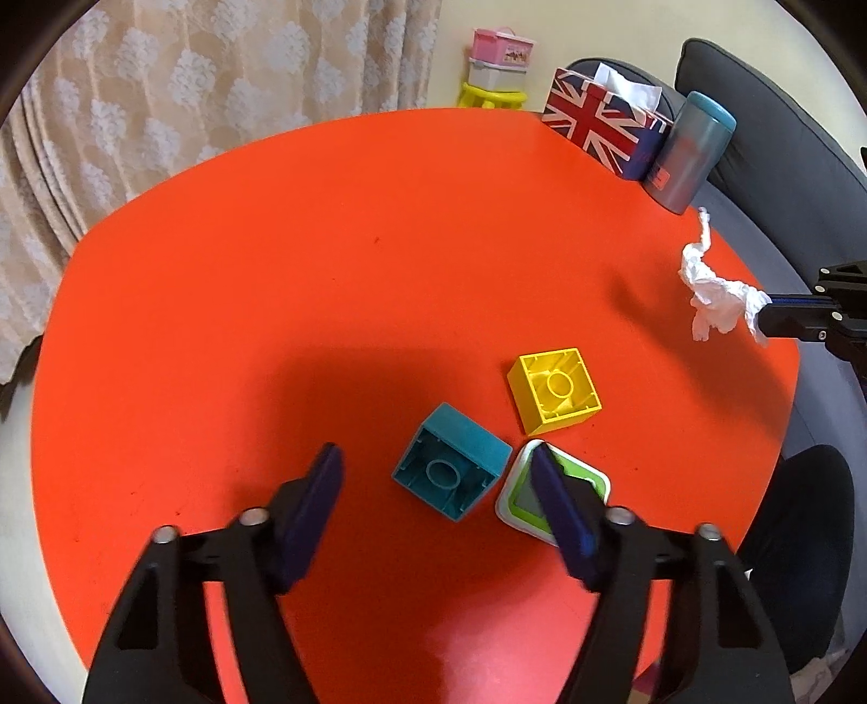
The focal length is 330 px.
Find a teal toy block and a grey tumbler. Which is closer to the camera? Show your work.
Teal toy block: at (453, 460), depth ≈ 11.1 cm
Grey tumbler: at (681, 155), depth ≈ 23.9 cm
Comparison: 11.1 < 23.9
Closer: teal toy block
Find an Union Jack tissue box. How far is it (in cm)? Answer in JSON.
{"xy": [618, 133], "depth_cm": 27.6}
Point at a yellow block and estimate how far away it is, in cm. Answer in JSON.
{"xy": [555, 394], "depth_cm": 13.5}
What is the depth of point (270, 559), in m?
0.061
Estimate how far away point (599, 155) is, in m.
0.319
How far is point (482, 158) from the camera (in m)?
0.273
